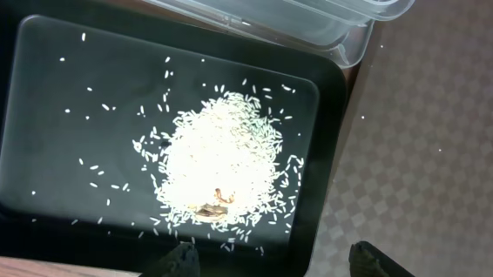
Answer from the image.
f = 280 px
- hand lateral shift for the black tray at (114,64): 12.7cm to the left
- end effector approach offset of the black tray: 16.6cm
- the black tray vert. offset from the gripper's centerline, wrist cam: 4.0cm up
